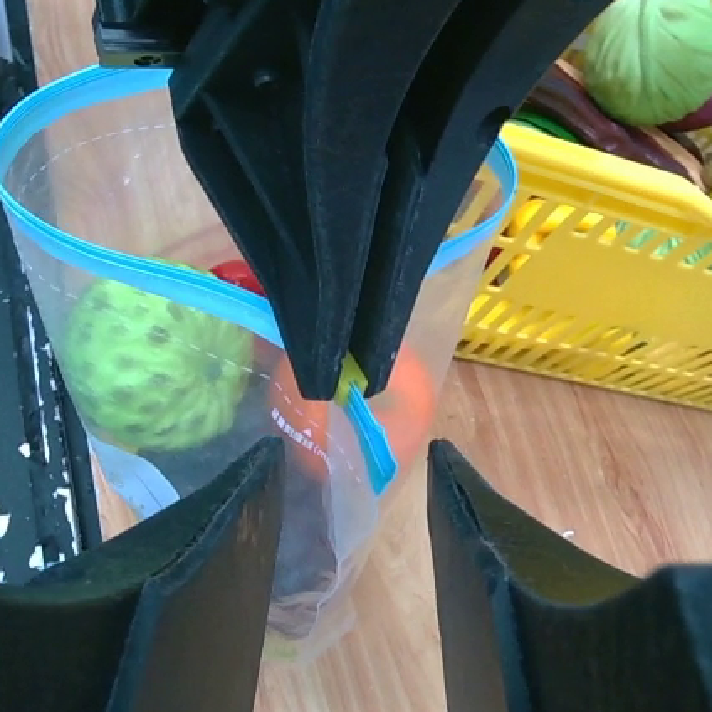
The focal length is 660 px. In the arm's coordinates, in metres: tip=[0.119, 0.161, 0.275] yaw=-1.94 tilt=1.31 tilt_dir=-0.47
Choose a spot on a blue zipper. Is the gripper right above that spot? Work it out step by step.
Blue zipper: at (98, 84)
Spot straight below the gripper: (218, 583)
Offset right in the image ~ -0.076 m
Offset up in the image ~ 0.119 m
Image right, in the arm's axes = (cos(yaw), sin(yaw)) = (cos(-1.94), sin(-1.94)) = (-0.361, -0.933)
Image up, in the arm's axes = (-sin(yaw), cos(yaw)) = (0.933, -0.361)
Move = offset right * image right + offset up * image up = -0.076 * (-0.361, -0.933) + 0.119 * (0.933, -0.361) = (0.138, 0.028) m
Goal = tip + move = (0.119, 0.161) + (0.138, 0.028) = (0.257, 0.189) m
Length of the move = sqrt(0.138**2 + 0.028**2) = 0.141 m
Lined up (within 0.02 m)? 0.141 >= 0.02, so no
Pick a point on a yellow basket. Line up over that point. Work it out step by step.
Yellow basket: at (662, 291)
Spot straight below the gripper: (218, 583)
Offset right in the image ~ 0.209 m
Offset up in the image ~ 0.145 m
Image right, in the arm's axes = (cos(yaw), sin(yaw)) = (cos(-1.94), sin(-1.94)) = (-0.361, -0.933)
Image up, in the arm's axes = (-sin(yaw), cos(yaw)) = (0.933, -0.361)
Move = offset right * image right + offset up * image up = 0.209 * (-0.361, -0.933) + 0.145 * (0.933, -0.361) = (0.060, -0.247) m
Goal = tip + move = (0.119, 0.161) + (0.060, -0.247) = (0.179, -0.086) m
Length of the move = sqrt(0.060**2 + (-0.247)**2) = 0.254 m
Already lined up (within 0.02 m)? 0.254 >= 0.02, so no
